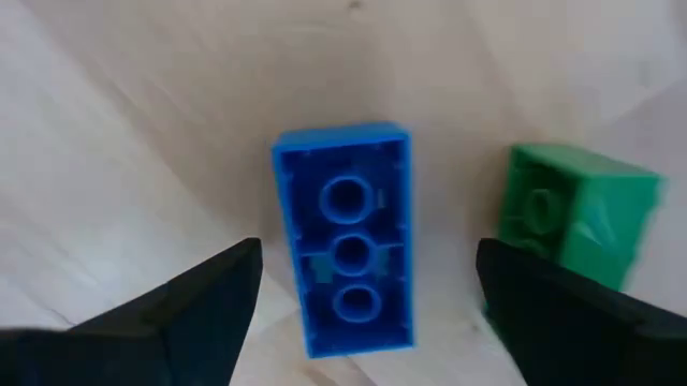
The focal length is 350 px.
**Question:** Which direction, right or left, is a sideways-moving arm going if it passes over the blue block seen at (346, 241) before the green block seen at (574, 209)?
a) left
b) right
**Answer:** b) right

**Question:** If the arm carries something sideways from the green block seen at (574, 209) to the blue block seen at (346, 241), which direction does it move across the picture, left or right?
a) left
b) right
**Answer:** a) left

